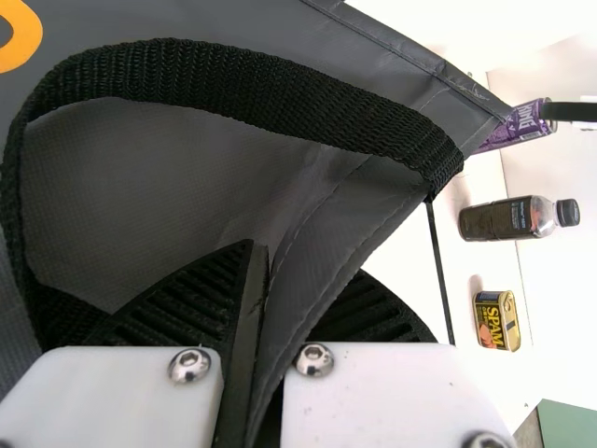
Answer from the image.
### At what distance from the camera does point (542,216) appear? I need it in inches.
Roughly 20.6 inches.

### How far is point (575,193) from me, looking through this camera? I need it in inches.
Roughly 25.9 inches.

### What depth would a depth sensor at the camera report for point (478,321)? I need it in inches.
Roughly 24.0 inches.

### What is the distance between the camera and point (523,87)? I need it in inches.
Roughly 28.0 inches.

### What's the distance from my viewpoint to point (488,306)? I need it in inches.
Roughly 23.5 inches.

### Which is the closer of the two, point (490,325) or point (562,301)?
Point (490,325).

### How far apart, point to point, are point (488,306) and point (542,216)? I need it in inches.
Roughly 6.8 inches.

